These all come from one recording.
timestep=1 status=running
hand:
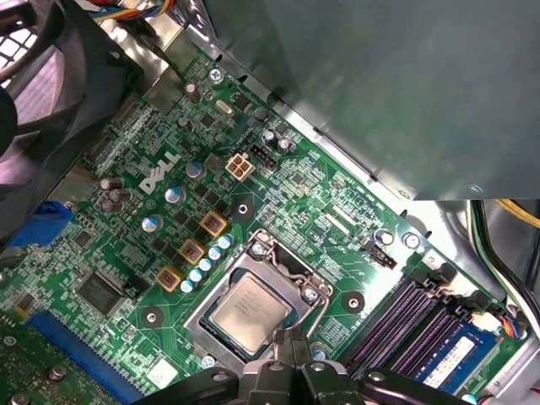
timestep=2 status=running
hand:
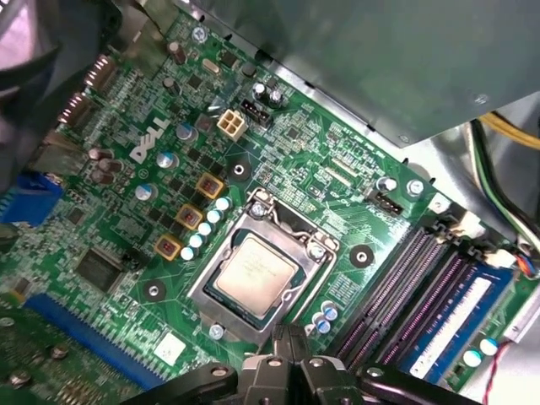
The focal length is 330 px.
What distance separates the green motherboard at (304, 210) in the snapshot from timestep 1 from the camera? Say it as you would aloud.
Eighteen centimetres

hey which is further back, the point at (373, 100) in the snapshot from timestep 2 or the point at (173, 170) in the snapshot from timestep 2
The point at (173, 170) in the snapshot from timestep 2

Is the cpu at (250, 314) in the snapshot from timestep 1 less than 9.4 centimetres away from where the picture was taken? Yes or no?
No

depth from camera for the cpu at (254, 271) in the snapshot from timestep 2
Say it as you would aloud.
Sixteen centimetres

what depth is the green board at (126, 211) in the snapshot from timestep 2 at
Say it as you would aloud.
Seventeen centimetres

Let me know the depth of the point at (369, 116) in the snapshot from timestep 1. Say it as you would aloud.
Twelve centimetres

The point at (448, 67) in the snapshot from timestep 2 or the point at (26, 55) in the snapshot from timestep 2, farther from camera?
The point at (26, 55) in the snapshot from timestep 2

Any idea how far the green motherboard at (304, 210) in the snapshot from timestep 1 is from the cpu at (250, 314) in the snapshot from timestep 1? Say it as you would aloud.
Six centimetres

